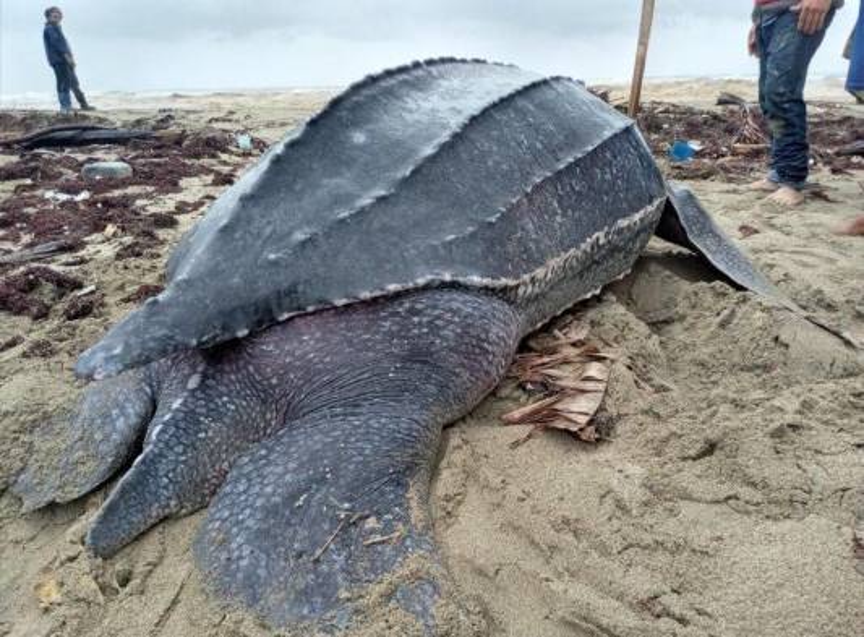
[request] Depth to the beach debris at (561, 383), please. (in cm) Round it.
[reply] I'd say 169 cm.
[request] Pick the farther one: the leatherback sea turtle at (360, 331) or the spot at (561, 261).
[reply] Looks like the spot at (561, 261).
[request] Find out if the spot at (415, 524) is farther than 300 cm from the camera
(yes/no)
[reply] no
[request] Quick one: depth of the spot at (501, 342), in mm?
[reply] Maybe 1635 mm.
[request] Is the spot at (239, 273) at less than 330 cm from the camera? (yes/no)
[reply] yes
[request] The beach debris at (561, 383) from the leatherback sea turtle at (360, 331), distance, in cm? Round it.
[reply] It comes to 43 cm.
